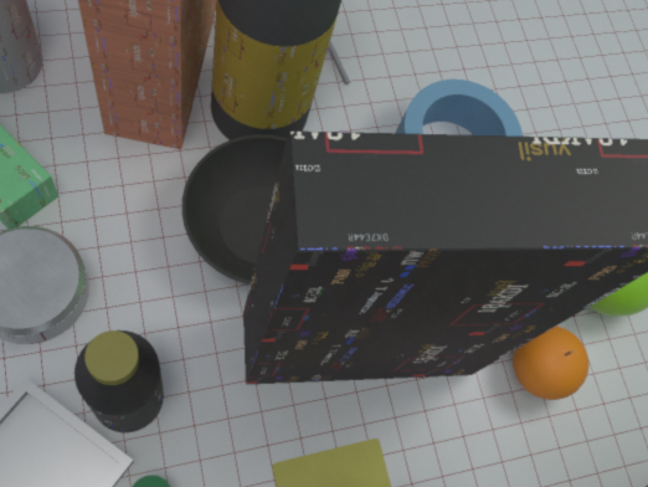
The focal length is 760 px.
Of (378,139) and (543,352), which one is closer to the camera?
(378,139)

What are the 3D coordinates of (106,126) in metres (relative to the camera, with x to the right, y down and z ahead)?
(-0.182, -0.098, 0.638)

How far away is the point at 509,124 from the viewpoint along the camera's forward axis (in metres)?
0.67

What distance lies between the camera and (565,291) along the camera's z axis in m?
0.41

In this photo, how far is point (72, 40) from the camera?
680 mm

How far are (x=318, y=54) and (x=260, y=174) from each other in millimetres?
132

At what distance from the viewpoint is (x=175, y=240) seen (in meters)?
0.63

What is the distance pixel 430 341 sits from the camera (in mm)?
499

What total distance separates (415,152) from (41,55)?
0.44m

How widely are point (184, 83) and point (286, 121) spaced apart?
9.2 centimetres

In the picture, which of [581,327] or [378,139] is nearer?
[378,139]

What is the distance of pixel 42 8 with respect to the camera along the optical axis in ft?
2.25

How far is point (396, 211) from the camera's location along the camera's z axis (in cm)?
33.6

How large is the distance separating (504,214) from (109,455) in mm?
353

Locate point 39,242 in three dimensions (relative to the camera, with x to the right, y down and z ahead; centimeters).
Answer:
(-21.3, 0.0, 57.3)

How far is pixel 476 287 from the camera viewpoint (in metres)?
0.39
